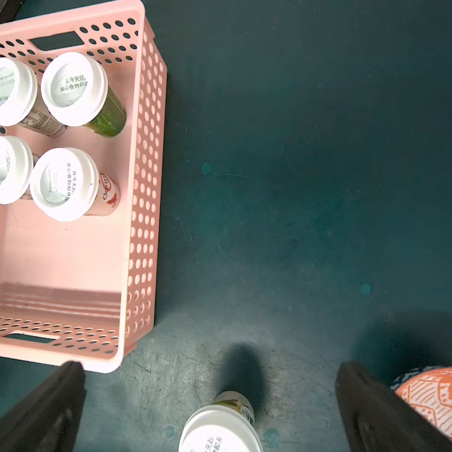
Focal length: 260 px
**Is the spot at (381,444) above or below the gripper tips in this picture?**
below

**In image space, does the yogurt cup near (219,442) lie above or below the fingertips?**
below

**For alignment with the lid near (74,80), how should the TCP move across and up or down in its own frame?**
0.149 meters left; 0.095 meters up

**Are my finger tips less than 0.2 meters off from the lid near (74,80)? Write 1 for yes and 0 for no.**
0

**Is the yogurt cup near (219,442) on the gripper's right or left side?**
right

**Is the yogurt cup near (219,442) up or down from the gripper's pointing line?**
down

